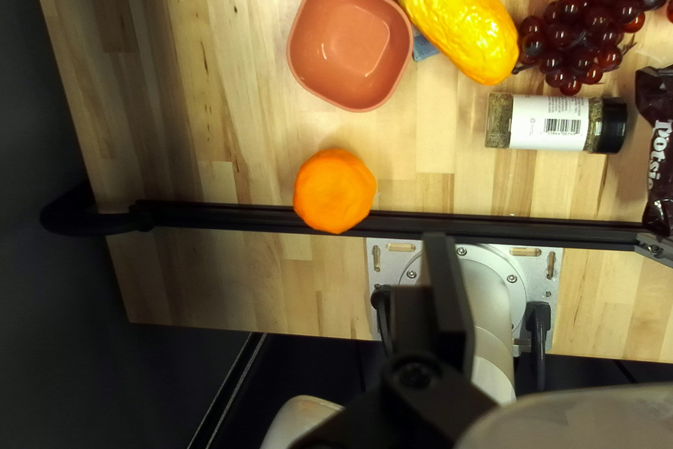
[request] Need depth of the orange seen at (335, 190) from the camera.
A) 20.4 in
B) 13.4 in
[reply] A
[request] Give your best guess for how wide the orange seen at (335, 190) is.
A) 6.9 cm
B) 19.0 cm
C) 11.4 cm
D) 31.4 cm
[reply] A
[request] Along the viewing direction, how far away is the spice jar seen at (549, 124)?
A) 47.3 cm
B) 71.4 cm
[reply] A
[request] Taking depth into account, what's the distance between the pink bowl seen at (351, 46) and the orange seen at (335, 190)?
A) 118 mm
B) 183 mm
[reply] A
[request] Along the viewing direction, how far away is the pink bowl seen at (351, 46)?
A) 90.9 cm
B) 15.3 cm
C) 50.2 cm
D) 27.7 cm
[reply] C
